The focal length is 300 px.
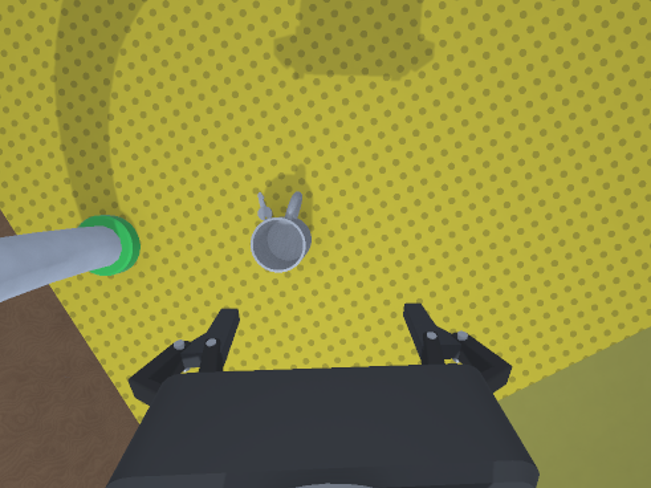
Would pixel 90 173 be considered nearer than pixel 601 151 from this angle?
No

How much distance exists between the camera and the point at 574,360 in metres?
0.453

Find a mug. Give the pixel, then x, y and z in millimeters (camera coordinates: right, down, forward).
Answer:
(281, 239), at (-65, -7, 450)

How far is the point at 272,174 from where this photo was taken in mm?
444

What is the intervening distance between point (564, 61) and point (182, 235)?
23.32 inches

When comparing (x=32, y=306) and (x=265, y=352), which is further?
(x=32, y=306)

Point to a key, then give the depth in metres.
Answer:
(263, 208), 0.447 metres

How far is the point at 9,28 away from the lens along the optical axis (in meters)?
0.439

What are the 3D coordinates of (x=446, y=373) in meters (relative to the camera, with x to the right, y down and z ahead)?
(0.040, 0.043, 0.101)

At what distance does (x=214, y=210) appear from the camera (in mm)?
454

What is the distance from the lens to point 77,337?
0.642m

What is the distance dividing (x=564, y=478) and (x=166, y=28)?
1.740 metres

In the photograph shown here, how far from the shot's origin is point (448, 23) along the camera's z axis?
412 mm

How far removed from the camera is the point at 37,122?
1.483 feet

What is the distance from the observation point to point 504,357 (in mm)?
458

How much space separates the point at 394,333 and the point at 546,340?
0.743 ft

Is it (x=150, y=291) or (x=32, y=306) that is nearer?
(x=150, y=291)

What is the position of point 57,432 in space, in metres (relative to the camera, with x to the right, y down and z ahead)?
(-0.458, 0.323, 0.527)

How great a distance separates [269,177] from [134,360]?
359 mm
